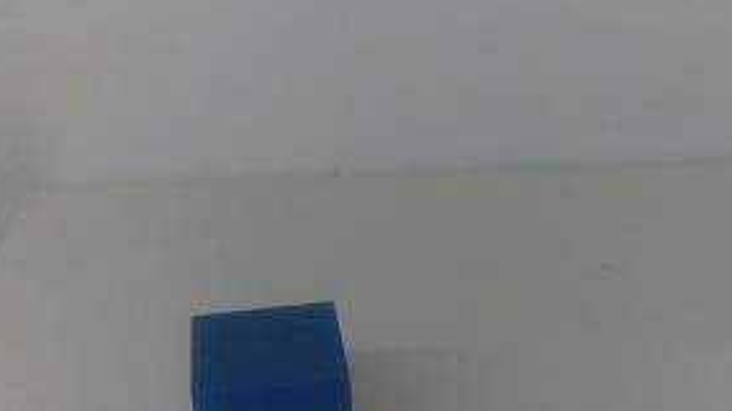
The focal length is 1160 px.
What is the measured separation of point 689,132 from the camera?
2.039 ft

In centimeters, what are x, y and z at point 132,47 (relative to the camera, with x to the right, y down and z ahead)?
(-12.2, -8.2, 62.4)

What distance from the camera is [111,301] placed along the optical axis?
0.53m

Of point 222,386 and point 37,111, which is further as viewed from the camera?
point 37,111

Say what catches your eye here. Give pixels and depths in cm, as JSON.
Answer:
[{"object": "blue cube", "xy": [273, 407], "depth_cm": 35.7}]

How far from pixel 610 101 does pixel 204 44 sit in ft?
0.71

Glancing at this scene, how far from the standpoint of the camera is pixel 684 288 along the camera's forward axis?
50.3cm

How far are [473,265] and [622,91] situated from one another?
0.14 meters

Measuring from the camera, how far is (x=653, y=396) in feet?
1.40

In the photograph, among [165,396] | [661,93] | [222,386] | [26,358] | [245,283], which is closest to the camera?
[222,386]

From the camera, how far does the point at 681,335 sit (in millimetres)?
466

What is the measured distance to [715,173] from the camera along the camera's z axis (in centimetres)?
62.1

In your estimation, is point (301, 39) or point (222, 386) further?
point (301, 39)

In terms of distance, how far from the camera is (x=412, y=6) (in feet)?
1.99

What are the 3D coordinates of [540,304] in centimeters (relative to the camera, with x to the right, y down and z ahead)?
(7.6, 4.3, 50.0)

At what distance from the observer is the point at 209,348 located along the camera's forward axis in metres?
0.38

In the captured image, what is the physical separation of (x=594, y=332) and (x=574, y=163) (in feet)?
0.58

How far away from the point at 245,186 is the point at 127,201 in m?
0.06
